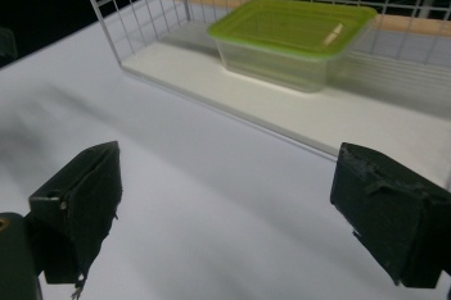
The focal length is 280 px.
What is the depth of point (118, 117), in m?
0.342
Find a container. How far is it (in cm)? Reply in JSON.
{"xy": [279, 53], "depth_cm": 26.6}
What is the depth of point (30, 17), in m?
0.663
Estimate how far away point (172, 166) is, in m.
0.271
